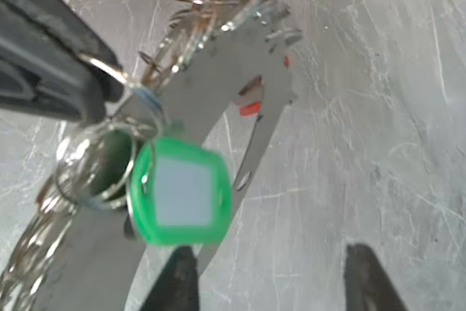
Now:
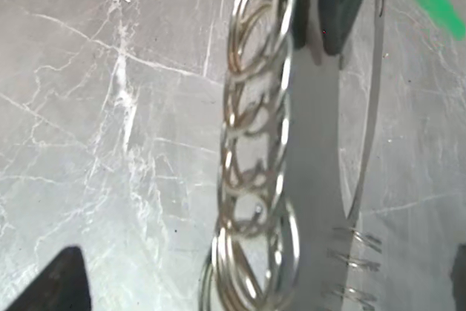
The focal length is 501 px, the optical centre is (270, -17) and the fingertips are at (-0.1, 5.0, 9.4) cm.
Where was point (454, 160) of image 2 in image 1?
[315, 164]
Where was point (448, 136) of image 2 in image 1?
[313, 145]
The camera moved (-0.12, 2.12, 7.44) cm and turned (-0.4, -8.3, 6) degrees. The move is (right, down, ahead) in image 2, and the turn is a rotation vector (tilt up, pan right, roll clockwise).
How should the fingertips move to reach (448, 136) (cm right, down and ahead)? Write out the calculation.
Match in image 1: (313, 145)
Lens distortion: small
With the camera's turn undone = (313, 145) rotated by (0.4, 8.3, -6) degrees = (404, 136)
Shift in x = 404 − 448 = -44 px
Pixels from centre = 404 − 270 = 134 px
Depth = (focal length × move right − pixels from centre × move ahead) / shift = (501 × (-0.12) − 134 × 7.44) / (-44) = (-60.12 − 996.96) / (-44) = -1057.08 / (-44) = 24.0 cm
Right of the camera ≈ 8.6 cm
Down from the camera ≈ 6.9 cm
Offset = (right, down, depth) − fingertips = (8.6, 6.9, 24.0) − (-0.1, 5.0, 9.4) = (8.7, 1.9, 14.6) cm
Between the fingers? no
